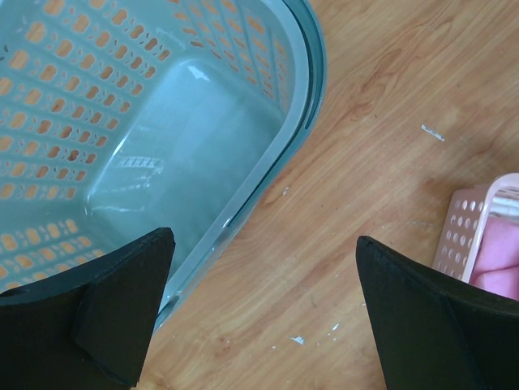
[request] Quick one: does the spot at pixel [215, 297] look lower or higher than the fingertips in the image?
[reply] Lower
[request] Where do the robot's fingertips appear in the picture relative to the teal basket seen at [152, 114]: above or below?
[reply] Below
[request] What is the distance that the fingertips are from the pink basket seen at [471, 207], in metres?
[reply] 0.202 metres
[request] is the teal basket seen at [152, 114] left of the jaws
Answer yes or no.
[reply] Yes
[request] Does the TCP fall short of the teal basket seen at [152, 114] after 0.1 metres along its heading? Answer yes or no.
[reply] Yes
